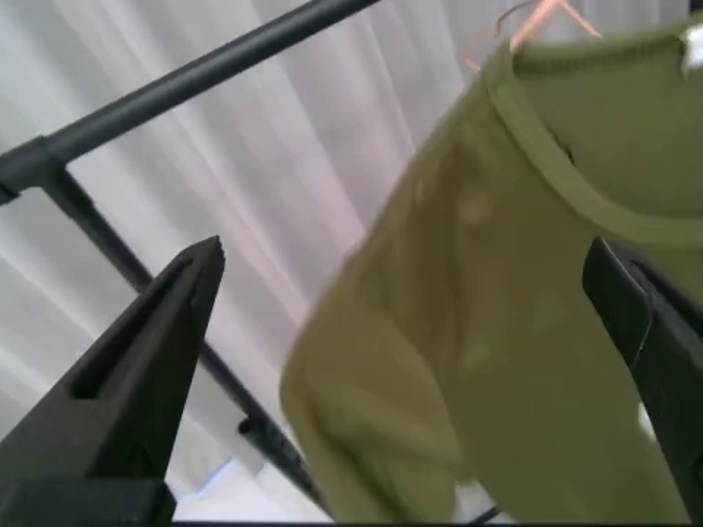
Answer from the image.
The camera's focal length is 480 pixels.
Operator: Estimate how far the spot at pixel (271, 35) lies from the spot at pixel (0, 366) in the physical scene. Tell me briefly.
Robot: I'd say 1.025 metres.
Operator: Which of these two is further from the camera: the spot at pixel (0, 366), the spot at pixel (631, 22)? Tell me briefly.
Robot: The spot at pixel (631, 22).
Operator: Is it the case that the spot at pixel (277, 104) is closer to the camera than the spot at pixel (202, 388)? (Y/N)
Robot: Y
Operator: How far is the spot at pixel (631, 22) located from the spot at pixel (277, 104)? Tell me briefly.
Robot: They're about 0.981 metres apart.
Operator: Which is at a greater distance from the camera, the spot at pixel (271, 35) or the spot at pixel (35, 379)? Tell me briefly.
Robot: The farther one is the spot at pixel (35, 379).
